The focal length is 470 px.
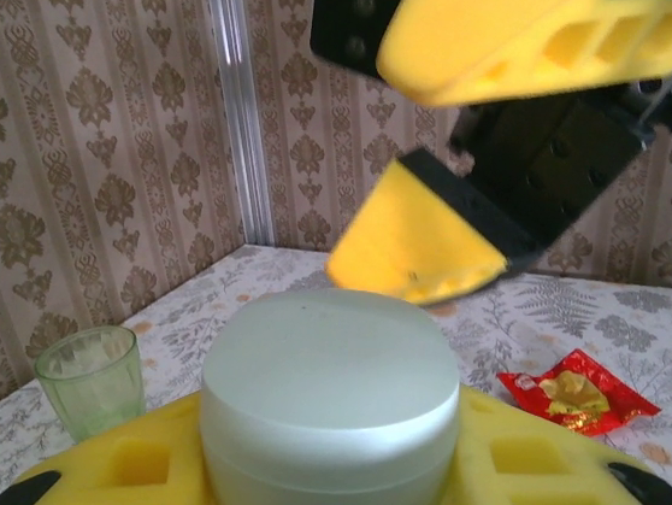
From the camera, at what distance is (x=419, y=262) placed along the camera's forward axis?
0.512 feet

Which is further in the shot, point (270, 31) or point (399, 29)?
point (270, 31)

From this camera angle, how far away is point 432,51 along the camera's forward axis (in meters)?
0.08

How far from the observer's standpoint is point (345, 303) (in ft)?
0.27

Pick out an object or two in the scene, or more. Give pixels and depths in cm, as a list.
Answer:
- case (331,411): 5.6 cm

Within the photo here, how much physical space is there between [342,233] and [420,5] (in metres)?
0.78

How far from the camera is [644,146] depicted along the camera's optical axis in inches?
5.20

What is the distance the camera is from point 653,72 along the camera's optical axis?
9.5 centimetres

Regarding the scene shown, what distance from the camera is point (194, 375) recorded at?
515 mm

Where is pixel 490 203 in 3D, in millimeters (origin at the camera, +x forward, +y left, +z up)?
(178, -58, 19)

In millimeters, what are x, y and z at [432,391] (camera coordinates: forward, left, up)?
(61, -12, -18)

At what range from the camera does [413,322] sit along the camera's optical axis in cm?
7.6

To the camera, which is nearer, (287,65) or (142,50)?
(142,50)

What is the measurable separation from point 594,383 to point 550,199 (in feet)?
1.15

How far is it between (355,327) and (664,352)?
0.55 meters

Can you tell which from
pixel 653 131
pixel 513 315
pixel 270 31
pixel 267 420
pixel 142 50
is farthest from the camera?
pixel 270 31

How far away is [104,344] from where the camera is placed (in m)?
0.44

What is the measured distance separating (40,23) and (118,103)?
127mm
